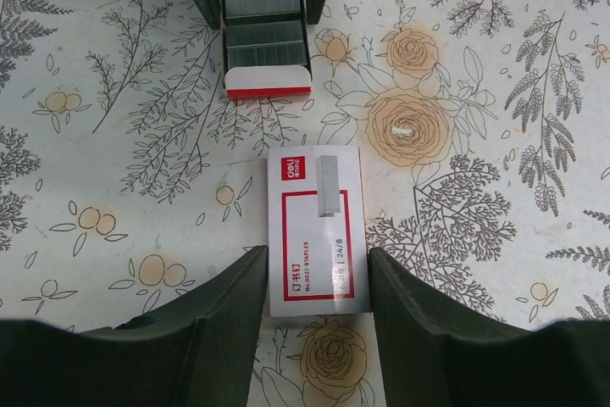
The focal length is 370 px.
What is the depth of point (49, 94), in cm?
16.9
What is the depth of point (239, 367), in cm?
10.1
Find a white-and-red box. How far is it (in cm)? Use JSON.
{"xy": [316, 242], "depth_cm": 14.2}
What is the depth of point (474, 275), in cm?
15.2
